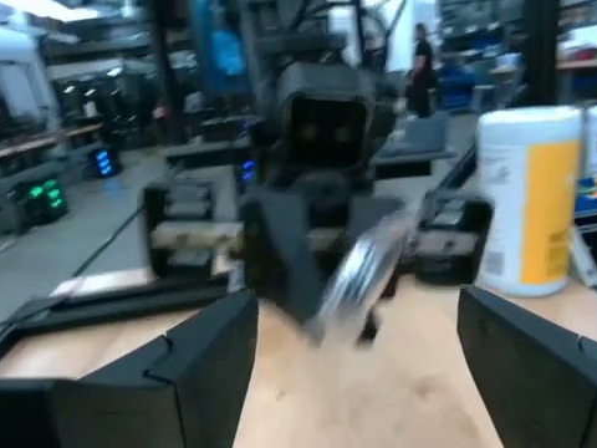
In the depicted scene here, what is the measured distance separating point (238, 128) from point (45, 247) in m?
3.163

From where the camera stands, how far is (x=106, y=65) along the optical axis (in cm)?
545.7

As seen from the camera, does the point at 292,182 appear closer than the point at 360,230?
No

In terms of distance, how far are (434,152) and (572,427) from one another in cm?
99.8

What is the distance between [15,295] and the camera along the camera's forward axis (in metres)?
2.673

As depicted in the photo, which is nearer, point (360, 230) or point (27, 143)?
point (360, 230)

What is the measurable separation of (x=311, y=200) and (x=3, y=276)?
3.534 meters

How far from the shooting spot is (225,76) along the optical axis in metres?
1.007

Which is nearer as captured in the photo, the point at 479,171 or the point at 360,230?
the point at 360,230

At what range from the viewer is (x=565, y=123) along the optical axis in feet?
1.330

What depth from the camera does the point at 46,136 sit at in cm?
471.5

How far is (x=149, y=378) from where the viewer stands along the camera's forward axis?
6.0 cm

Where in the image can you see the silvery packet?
[356, 276]

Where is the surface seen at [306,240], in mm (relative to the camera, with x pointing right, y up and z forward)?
(4, -7, 175)

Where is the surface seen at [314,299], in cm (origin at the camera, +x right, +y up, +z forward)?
(0.6, -2.8, 15.1)

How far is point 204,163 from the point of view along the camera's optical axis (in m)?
1.129

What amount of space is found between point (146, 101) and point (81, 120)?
2.793 ft

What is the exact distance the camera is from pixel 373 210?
0.653 feet
